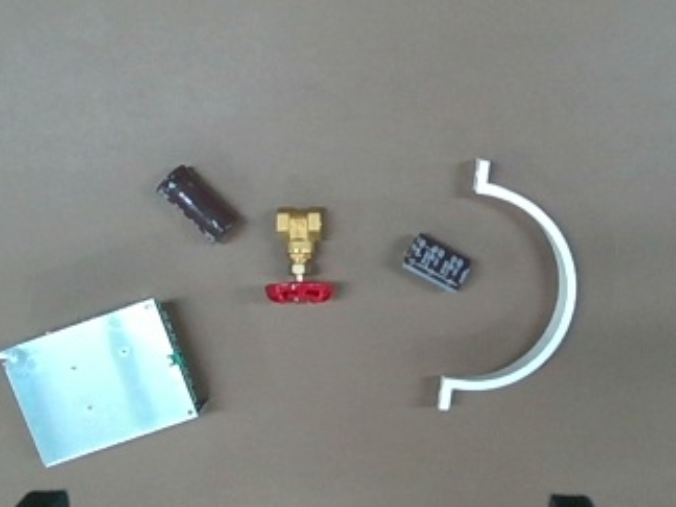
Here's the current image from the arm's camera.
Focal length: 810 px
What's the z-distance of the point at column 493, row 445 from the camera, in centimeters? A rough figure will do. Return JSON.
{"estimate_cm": 66}

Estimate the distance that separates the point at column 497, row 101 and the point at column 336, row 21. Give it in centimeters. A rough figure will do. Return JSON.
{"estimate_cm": 14}

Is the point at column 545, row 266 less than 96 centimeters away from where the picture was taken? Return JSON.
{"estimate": true}

